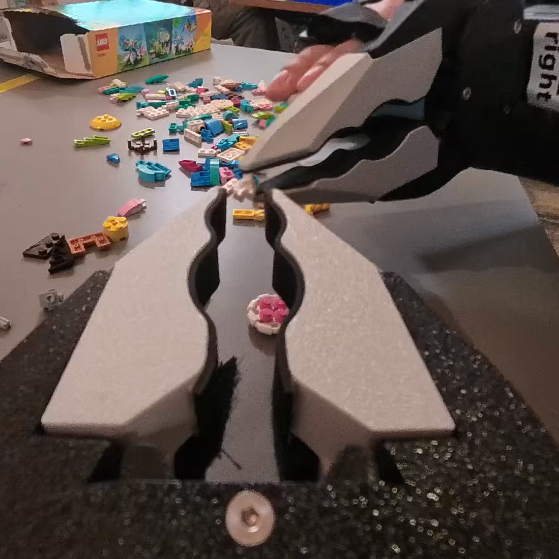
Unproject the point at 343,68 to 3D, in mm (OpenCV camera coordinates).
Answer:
(24, -82, 151)

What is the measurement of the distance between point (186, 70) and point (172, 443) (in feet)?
2.036

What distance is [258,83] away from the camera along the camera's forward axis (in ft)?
1.839

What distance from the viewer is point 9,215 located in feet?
0.906

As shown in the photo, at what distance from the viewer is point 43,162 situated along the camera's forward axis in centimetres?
33.5

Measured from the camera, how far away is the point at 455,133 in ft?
0.653

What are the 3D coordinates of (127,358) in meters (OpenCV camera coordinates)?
(-0.028, 0.014, 0.074)

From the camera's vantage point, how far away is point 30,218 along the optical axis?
276mm

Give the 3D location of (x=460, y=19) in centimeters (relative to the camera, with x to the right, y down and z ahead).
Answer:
(7.6, -11.2, 17.0)

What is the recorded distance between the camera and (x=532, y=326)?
0.835 feet

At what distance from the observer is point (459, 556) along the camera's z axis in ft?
0.172

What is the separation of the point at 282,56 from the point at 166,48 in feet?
0.671

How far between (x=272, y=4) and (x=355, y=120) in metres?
1.751

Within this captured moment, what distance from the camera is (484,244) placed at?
312 millimetres

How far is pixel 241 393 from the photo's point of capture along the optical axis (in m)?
0.198
